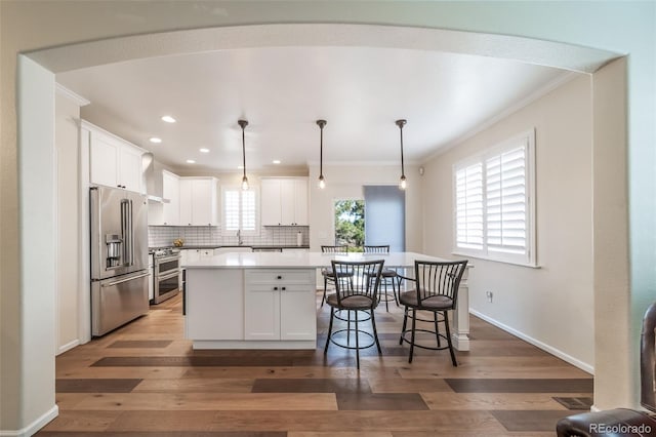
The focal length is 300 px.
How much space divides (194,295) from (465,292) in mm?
2745

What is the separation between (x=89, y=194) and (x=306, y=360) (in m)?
2.97

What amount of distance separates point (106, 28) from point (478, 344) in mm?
4019

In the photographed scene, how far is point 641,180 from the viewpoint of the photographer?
5.64 ft

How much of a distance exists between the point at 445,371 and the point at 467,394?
0.34 m

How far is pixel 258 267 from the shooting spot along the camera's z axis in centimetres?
297

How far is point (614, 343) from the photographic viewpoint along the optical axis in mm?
1779

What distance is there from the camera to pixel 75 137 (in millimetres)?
3137

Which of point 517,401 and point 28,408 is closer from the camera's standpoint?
point 28,408

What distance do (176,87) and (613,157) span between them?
134 inches

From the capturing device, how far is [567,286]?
8.93 feet

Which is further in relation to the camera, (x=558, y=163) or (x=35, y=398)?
(x=558, y=163)

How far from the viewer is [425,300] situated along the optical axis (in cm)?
275

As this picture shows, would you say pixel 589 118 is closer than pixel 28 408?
No

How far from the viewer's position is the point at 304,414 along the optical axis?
6.46 feet

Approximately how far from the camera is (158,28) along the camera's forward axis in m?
1.66

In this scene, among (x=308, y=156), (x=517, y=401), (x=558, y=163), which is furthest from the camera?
(x=308, y=156)

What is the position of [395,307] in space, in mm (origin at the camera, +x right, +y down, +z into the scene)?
(1046, 1381, 4617)

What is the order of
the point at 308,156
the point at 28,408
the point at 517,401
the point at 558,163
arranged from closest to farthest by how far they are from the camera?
the point at 28,408
the point at 517,401
the point at 558,163
the point at 308,156

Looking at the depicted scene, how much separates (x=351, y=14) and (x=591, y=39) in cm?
141

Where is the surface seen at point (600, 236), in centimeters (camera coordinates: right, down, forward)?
(171, 11, 186)

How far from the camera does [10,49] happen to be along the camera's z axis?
1.74 meters

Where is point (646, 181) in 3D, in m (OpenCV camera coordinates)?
(1.84, -0.22, 1.72)
